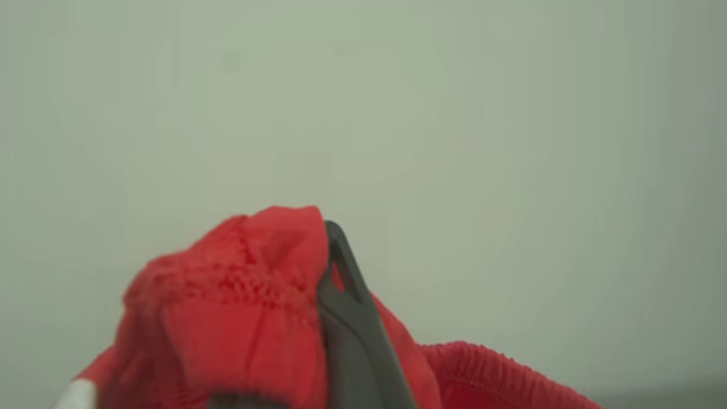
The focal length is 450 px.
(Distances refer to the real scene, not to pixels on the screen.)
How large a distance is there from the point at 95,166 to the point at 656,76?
641mm

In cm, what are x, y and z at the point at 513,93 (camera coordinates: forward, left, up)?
(51.0, -16.6, 12.3)

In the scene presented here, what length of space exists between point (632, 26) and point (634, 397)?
0.467 m

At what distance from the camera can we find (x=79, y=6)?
0.457 metres

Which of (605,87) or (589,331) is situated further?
(589,331)

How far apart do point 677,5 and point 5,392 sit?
93.9 cm

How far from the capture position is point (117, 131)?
1.609 feet

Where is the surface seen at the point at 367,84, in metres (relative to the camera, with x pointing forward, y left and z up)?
(0.499, -0.004, 0.132)

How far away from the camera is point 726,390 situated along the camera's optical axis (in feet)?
1.995

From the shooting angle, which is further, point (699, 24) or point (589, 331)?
point (589, 331)

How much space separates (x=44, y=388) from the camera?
21.38 inches

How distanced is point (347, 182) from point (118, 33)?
296 mm

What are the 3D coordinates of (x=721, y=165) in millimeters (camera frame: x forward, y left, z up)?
(540, -418, 46)

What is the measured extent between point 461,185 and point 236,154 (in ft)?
0.862

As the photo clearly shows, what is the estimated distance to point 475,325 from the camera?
22.30 inches

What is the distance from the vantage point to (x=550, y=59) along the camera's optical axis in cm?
50.4

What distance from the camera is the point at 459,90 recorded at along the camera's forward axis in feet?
1.663

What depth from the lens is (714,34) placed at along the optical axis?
508 millimetres

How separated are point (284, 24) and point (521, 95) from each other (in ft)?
0.885

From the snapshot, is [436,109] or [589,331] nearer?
[436,109]

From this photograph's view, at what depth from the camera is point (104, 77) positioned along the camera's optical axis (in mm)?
476
